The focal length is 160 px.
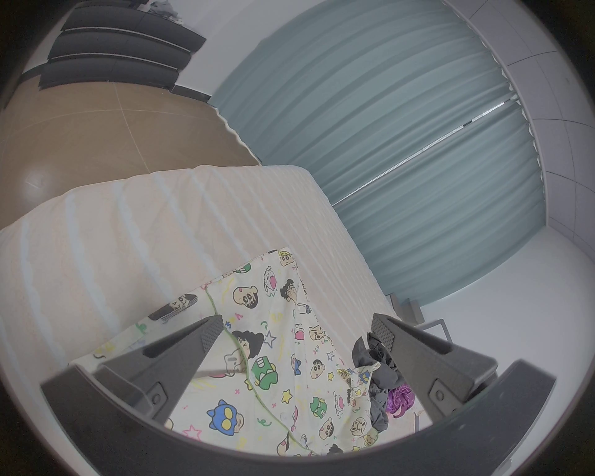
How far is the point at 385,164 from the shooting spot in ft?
3.70

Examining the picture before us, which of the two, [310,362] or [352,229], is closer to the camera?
[310,362]

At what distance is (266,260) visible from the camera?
33.3 centimetres

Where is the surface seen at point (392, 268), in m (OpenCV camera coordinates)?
(0.986, 0.317, 1.495)

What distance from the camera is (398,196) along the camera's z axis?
3.945 feet

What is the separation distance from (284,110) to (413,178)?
1.25 m

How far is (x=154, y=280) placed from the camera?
0.15m

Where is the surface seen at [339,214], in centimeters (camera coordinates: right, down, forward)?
(38.2, -21.1, 140.8)

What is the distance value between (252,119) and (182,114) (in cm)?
64.5

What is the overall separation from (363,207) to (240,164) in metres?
1.12

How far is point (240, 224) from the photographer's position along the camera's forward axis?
0.33m

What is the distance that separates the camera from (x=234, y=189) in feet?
1.20

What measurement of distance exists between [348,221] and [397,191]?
507 mm

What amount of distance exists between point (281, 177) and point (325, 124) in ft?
2.95

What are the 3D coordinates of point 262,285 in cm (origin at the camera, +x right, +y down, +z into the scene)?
(-6.3, 8.7, 28.8)

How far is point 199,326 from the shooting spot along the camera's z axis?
7.0 centimetres

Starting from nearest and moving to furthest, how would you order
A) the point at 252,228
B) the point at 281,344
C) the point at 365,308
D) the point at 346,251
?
the point at 281,344
the point at 252,228
the point at 365,308
the point at 346,251

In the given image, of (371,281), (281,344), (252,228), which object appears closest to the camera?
(281,344)

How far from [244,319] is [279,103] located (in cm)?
162.4

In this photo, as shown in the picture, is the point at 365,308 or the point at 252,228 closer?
the point at 252,228

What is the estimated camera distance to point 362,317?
617 millimetres

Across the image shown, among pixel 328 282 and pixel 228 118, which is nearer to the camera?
pixel 328 282

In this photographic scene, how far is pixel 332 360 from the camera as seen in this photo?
0.33m
